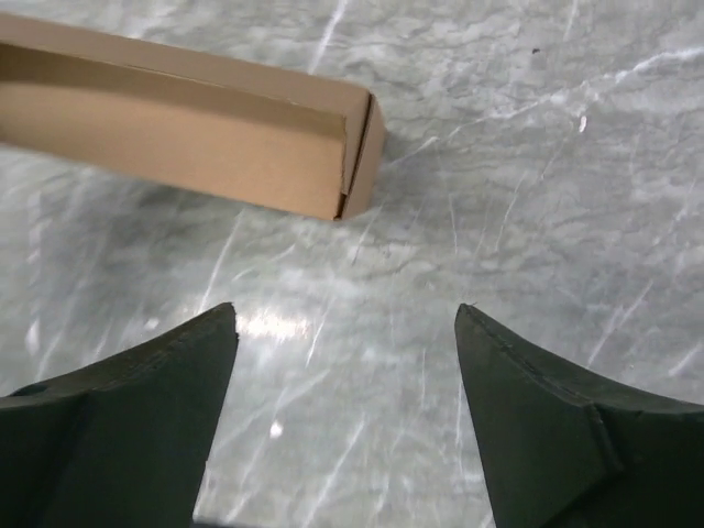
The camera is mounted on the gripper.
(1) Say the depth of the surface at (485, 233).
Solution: About 255 mm
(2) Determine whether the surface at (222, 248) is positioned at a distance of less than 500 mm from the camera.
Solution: Yes
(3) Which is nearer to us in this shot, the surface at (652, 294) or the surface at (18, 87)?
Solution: The surface at (18, 87)
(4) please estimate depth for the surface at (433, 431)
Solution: About 271 mm
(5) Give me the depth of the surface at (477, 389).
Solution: About 120 mm
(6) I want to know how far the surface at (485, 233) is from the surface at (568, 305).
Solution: About 65 mm
